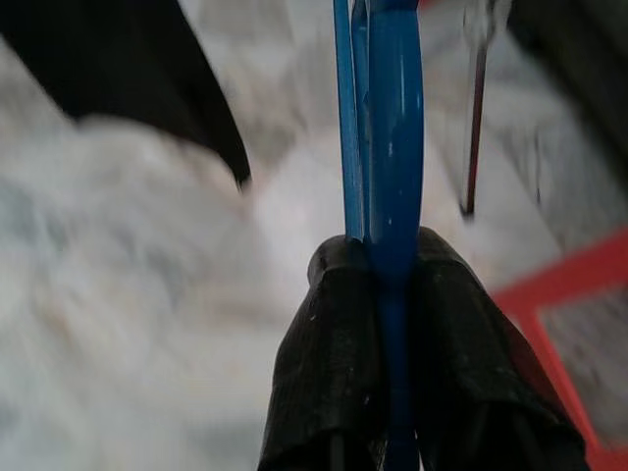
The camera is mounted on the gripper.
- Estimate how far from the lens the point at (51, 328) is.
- Roughly 0.758 meters from the viewpoint.
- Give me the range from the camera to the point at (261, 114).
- I'd estimate 0.979 meters.
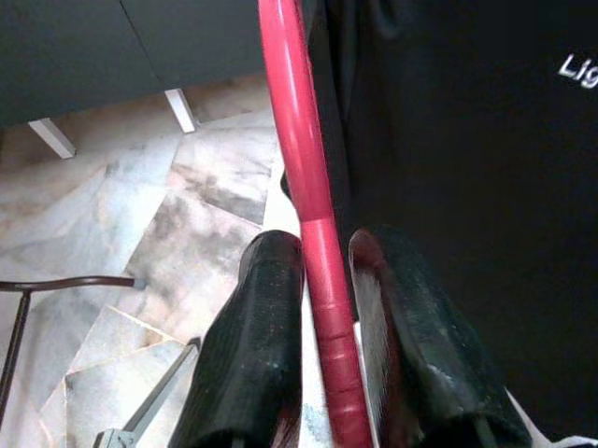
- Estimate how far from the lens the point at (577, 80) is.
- Roughly 0.163 meters from the viewpoint.
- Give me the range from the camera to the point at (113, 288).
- I'd estimate 0.919 meters.
